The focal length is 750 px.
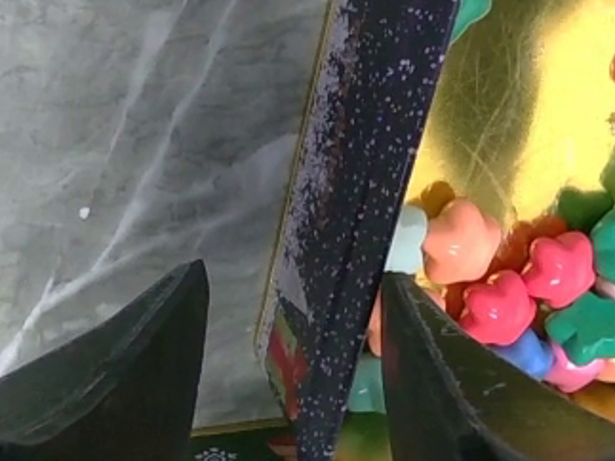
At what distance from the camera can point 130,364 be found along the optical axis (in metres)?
0.095

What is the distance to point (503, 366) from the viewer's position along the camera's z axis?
9.6 cm

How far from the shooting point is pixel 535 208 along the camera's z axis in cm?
21.8

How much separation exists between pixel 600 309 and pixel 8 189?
6.59 inches

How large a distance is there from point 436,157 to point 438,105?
0.048 feet

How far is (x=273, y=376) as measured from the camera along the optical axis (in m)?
0.196

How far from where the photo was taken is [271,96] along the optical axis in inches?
7.14

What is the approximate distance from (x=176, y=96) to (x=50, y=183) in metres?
0.035

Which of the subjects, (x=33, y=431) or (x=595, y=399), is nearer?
(x=33, y=431)

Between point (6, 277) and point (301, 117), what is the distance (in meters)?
0.081

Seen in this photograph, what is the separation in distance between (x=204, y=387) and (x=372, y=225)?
0.297 feet

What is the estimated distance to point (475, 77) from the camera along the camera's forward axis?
192 mm

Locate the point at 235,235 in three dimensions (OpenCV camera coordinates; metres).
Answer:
(-0.019, 0.001, 0.195)

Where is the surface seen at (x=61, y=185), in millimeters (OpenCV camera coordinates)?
(-57, -11, 174)

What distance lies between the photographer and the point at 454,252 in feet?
0.651

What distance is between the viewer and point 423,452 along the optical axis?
0.087m

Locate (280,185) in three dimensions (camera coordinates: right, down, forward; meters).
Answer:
(-0.007, -0.012, 0.193)

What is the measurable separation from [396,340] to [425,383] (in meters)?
0.026

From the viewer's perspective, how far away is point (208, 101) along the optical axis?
0.177 meters

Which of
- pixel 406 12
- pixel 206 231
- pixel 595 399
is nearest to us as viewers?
pixel 406 12

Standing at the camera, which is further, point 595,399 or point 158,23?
point 595,399

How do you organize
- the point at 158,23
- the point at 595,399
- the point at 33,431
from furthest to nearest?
the point at 595,399
the point at 158,23
the point at 33,431
